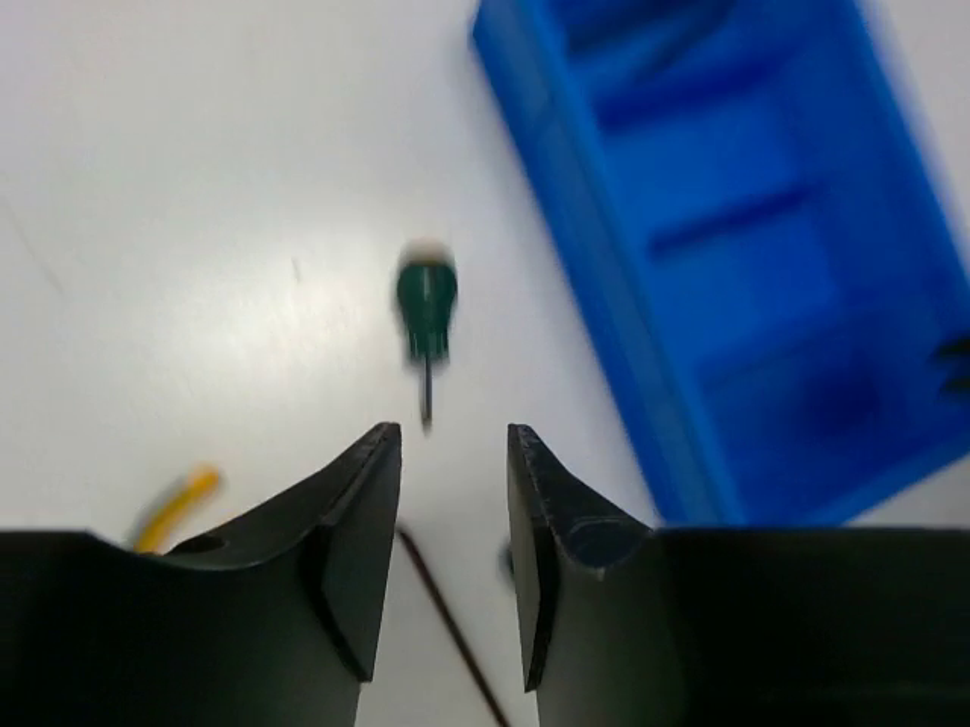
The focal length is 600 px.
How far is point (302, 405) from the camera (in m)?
0.33
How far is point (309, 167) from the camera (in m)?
0.35
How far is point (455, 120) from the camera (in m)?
0.37
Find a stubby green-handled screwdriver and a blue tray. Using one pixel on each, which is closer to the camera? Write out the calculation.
Stubby green-handled screwdriver: pixel (426, 280), depth ≈ 32.6 cm
Blue tray: pixel (719, 152), depth ≈ 40.8 cm
Compare the depths: 32.6 < 40.8
Answer: stubby green-handled screwdriver
